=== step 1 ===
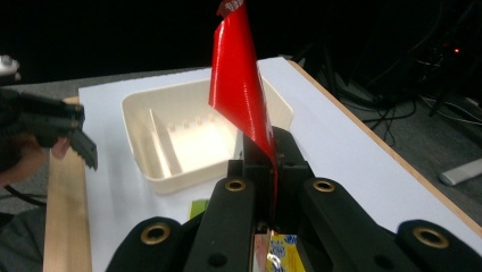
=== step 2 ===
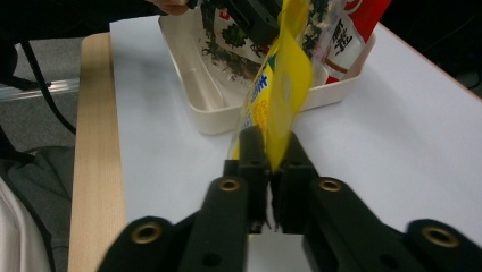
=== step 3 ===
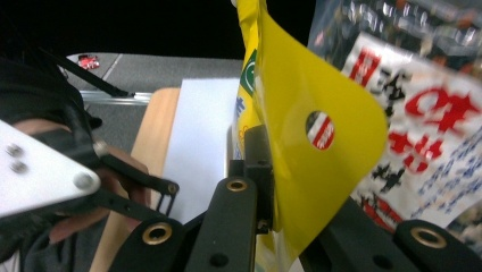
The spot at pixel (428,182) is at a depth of 0.139 m.
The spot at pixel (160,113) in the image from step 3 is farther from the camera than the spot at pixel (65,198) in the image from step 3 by 0.275 m.
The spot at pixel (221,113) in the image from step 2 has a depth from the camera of 0.257 m.
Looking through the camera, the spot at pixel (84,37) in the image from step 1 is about 1.208 m away.
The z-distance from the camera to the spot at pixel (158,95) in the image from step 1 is 0.388 m.
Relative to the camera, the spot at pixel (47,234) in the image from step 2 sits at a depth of 0.250 m.
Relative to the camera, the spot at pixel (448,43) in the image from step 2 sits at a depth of 1.236 m.
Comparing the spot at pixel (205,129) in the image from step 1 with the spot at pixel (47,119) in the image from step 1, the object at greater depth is the spot at pixel (205,129) in the image from step 1.
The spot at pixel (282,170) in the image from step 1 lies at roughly 0.079 m from the camera.
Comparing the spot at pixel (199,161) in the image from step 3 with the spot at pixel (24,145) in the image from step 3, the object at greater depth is the spot at pixel (199,161) in the image from step 3.
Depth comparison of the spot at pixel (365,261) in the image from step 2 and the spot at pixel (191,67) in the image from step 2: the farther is the spot at pixel (191,67) in the image from step 2.
